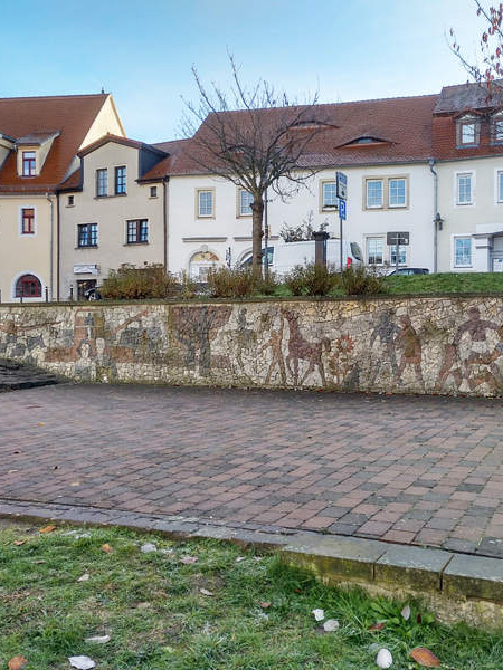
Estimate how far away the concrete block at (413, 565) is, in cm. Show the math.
Opposite edges: (375, 563), (442, 571)
Actual size: about 31.4 cm
Size in pixels = sqrt((442 - 375)^2 + (571 - 563)^2) = 67 px
Focal length: about 680 px
Distance = focal length * actual size / size in pixels = 680 * 31.4 / 67 = 318.7 cm
